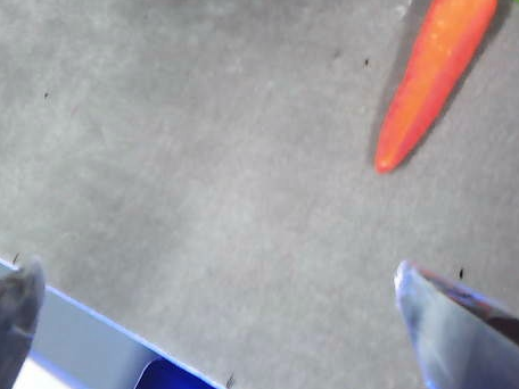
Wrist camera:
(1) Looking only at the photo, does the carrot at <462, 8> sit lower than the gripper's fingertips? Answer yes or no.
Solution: no
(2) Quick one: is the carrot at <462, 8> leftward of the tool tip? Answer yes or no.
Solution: no
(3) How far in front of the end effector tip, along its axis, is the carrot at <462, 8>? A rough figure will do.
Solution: 23 cm
